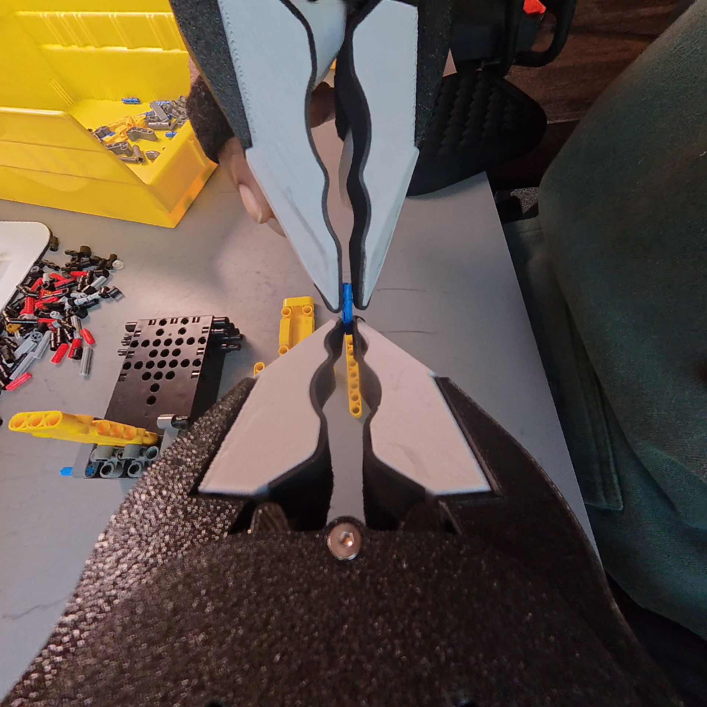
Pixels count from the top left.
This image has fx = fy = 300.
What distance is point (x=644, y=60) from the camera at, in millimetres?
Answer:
approximately 141 millimetres
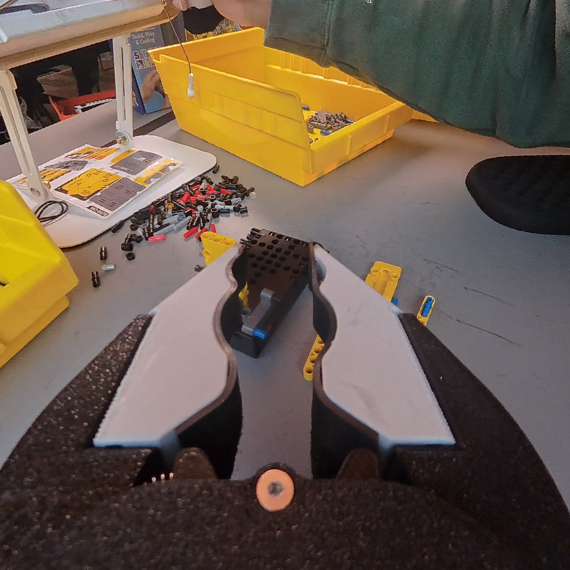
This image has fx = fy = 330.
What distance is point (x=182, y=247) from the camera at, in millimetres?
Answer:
approximately 312 millimetres
